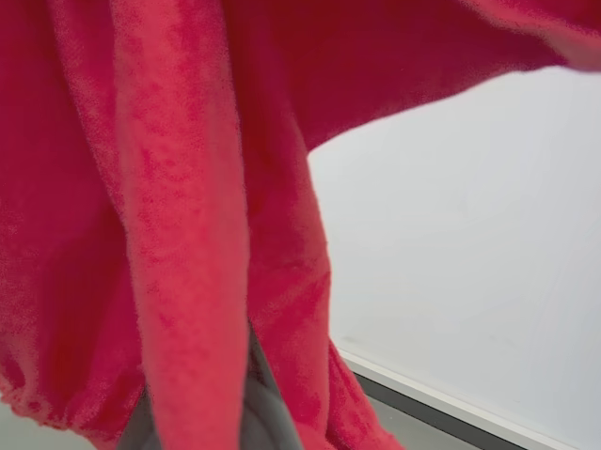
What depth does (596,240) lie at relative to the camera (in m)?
0.555

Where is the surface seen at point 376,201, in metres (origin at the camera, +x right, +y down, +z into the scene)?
(0.107, -0.032, 0.704)

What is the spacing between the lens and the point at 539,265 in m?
0.601

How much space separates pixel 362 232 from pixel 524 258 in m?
0.222

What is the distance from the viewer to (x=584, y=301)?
0.583 meters

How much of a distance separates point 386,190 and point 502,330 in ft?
0.811

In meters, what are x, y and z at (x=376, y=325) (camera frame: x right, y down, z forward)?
(0.126, 0.170, 0.788)

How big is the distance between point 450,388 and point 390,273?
20.5 cm

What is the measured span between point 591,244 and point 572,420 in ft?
0.828

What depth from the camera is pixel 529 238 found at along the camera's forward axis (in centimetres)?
59.7

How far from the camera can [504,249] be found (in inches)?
24.36

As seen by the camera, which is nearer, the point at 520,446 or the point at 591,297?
the point at 591,297

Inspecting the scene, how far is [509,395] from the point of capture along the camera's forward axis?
0.683 metres

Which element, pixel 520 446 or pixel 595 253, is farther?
pixel 520 446

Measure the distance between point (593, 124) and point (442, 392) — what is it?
435 mm

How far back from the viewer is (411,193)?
66.7cm

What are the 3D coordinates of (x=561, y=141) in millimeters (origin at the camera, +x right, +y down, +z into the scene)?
(271, -85, 544)

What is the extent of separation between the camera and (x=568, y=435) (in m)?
0.646

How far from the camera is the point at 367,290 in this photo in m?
0.774

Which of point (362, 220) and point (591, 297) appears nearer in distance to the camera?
point (591, 297)

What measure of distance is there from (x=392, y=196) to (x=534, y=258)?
19.2 centimetres
